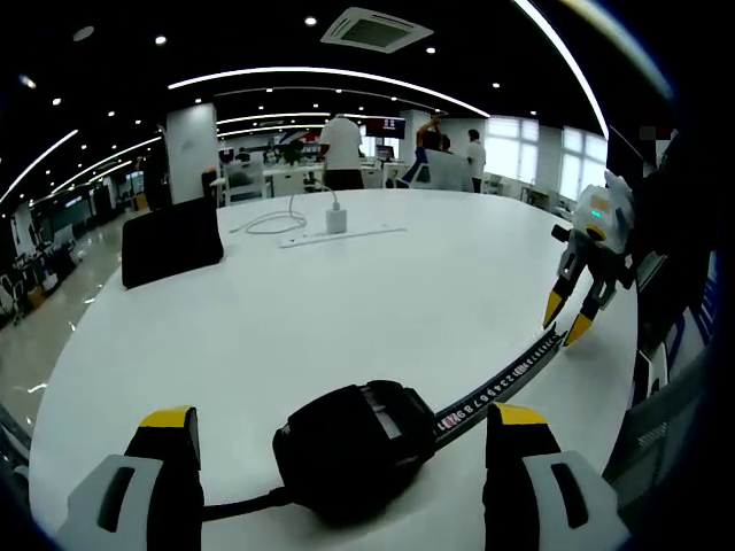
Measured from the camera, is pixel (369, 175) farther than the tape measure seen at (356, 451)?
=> Yep
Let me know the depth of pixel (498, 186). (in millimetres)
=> 4303 mm
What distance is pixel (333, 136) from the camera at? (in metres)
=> 2.501 m
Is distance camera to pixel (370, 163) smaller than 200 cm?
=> Nope
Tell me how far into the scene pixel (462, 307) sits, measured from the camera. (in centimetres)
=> 29.9 cm
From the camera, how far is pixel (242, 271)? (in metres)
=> 0.378 m
